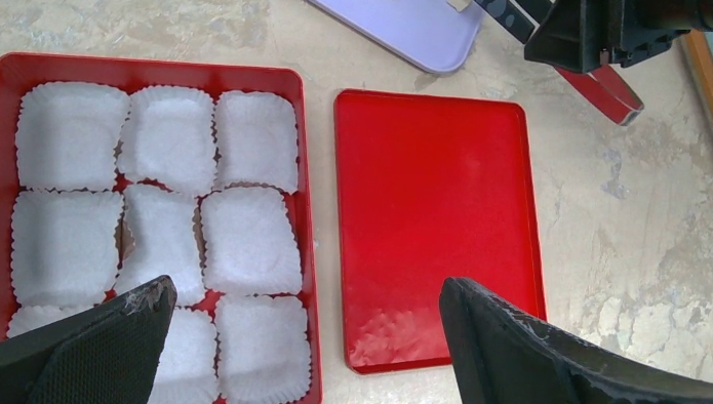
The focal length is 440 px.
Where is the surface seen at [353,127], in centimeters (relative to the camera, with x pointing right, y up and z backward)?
(-0.3, 6.7, -40.2)

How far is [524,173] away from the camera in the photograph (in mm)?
452

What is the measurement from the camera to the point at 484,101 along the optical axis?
445mm

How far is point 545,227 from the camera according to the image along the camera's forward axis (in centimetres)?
45.1

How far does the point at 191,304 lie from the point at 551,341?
0.932 feet

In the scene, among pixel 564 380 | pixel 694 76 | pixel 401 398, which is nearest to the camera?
pixel 564 380

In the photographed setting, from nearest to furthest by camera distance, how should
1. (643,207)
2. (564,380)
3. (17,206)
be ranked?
1. (564,380)
2. (17,206)
3. (643,207)

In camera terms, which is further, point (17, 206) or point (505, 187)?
point (505, 187)

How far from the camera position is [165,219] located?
1.036 feet

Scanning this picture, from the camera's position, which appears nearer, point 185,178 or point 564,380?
point 564,380

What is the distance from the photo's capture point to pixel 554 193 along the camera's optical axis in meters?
0.462

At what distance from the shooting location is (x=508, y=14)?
39.9 cm

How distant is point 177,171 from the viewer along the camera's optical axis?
325 mm

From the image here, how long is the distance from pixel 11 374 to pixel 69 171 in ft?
0.911

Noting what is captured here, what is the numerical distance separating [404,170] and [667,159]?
337 mm

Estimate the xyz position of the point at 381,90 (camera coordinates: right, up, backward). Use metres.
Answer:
(0.023, 0.104, -0.419)

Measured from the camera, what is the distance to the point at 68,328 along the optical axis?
9.3 cm

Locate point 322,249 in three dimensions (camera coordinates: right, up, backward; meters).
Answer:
(-0.029, -0.041, -0.373)

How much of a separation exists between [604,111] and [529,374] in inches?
13.36

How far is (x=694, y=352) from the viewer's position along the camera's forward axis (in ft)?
1.586

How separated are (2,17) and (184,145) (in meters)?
0.171

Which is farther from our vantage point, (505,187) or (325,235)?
(505,187)

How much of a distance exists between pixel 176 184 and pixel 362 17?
23.6 cm
